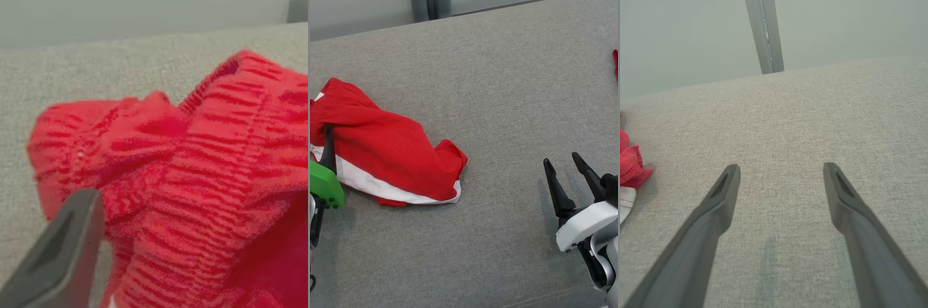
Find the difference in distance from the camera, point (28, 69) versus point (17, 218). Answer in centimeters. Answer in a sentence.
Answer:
Point (28, 69) is more remote from the camera than point (17, 218) by 8.6 cm.
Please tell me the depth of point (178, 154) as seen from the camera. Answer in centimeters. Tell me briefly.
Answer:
Along the camera's viewing axis, point (178, 154) is 11.3 cm out.
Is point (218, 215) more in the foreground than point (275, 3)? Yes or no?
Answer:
yes
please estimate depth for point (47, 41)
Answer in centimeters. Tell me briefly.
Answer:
Judging by eye, point (47, 41) is 59.7 cm from the camera.
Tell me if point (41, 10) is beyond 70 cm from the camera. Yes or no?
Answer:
no
